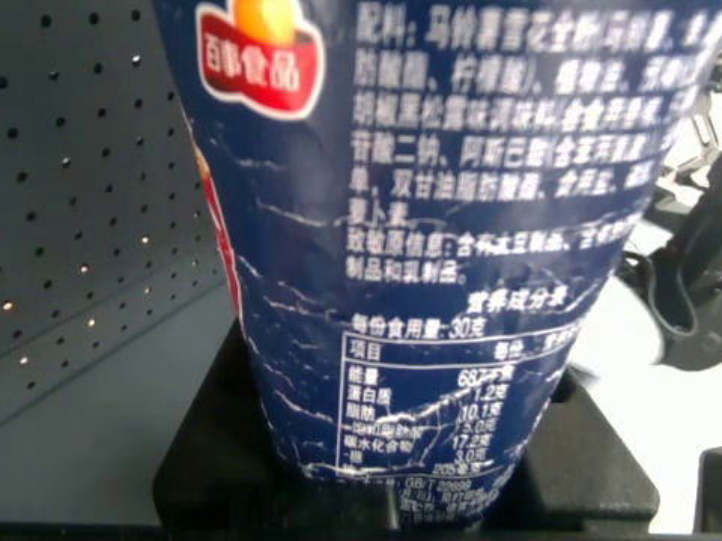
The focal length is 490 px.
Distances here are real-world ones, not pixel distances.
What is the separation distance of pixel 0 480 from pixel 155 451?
86 millimetres

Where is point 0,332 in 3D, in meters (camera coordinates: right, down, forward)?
(-0.197, 0.034, 0.257)

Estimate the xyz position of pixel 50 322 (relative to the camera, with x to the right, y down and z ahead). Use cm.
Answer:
(-18.5, 3.1, 28.2)

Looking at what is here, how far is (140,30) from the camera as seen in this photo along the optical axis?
9.73 inches

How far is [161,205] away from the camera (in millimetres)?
318

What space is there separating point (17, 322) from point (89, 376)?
0.075 metres

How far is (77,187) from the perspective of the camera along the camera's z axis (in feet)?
0.845

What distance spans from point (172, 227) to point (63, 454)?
6.26 inches

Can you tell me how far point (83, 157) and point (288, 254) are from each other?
9.98 inches

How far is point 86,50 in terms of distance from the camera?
8.98 inches

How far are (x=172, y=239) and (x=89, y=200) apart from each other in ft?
0.258

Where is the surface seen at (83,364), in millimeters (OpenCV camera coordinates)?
(-188, 64, 322)

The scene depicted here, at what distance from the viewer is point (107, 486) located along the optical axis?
11.37 inches

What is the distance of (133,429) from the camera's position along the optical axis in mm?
317

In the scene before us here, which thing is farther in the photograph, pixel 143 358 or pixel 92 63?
pixel 143 358

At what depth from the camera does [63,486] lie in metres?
0.278

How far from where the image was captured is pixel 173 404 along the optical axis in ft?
1.126

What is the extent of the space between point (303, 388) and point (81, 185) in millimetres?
254

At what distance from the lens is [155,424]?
0.327 meters
